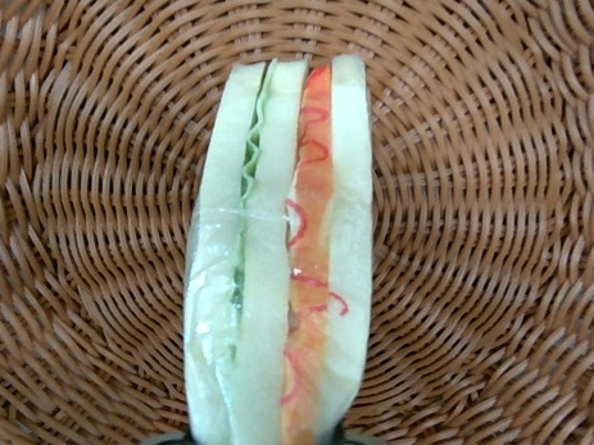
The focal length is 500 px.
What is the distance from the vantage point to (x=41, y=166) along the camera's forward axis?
0.685 feet

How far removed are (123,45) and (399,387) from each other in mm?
180

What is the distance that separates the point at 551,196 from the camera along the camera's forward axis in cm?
19.4

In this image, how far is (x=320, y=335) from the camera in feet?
0.418

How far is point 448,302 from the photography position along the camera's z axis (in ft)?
0.678

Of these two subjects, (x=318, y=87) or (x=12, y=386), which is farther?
(x=12, y=386)

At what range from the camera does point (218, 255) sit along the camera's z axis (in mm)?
134

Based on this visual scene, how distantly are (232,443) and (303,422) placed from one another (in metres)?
0.018

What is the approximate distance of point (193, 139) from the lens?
7.84 inches

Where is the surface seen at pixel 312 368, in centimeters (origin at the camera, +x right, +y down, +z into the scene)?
(0.4, 3.7, 12.4)

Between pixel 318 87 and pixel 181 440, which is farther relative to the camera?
pixel 318 87

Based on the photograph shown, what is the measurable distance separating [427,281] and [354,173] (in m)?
0.080

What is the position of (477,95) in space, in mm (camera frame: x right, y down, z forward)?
(67, -47, 184)

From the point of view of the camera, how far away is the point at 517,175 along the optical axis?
18.9 cm

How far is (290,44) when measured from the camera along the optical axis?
0.615 feet

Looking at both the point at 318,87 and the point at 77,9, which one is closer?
the point at 318,87

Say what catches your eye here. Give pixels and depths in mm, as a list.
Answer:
- sandwich [282,272]: 131 mm

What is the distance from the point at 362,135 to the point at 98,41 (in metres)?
0.109
